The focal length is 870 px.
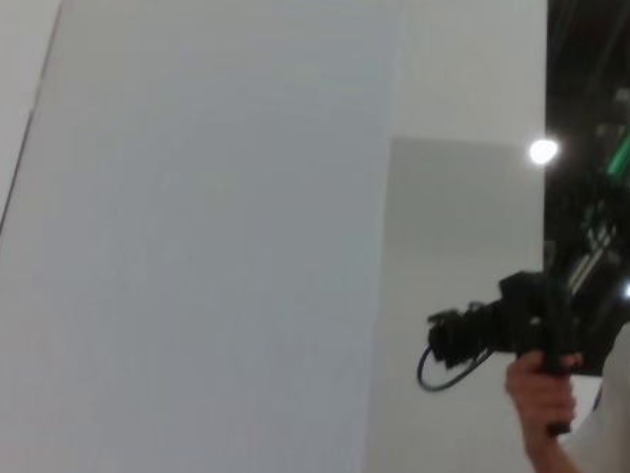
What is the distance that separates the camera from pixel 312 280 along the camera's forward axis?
89.2 cm

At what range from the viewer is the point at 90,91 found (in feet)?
3.130

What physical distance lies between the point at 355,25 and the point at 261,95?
0.485ft

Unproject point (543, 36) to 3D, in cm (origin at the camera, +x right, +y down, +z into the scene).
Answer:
(58.3, -51.1, 222.1)

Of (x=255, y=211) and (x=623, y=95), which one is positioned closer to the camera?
(x=255, y=211)

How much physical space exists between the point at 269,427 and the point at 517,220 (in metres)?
1.282

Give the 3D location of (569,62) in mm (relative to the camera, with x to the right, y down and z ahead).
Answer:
(1353, -928, 4623)

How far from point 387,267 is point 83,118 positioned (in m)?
1.087

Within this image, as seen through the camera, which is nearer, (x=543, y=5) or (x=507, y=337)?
(x=507, y=337)

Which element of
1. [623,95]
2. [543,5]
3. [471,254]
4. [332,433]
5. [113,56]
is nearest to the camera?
[332,433]

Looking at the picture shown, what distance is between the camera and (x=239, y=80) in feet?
3.210

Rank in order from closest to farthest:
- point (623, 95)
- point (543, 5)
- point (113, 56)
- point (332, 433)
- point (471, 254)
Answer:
point (332, 433)
point (113, 56)
point (471, 254)
point (543, 5)
point (623, 95)

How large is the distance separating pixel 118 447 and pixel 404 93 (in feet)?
4.843

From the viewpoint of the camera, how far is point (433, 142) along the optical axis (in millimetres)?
2063

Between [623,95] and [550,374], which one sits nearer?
[550,374]

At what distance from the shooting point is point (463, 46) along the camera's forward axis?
219.0 cm

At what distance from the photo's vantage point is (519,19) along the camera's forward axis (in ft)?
7.339

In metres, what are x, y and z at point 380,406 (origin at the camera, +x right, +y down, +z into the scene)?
(0.134, 0.349, 1.785)

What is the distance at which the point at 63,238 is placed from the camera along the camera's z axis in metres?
0.885

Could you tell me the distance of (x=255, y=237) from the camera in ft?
2.969

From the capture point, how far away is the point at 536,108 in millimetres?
2120

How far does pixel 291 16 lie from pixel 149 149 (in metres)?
0.235

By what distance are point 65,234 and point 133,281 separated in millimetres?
85
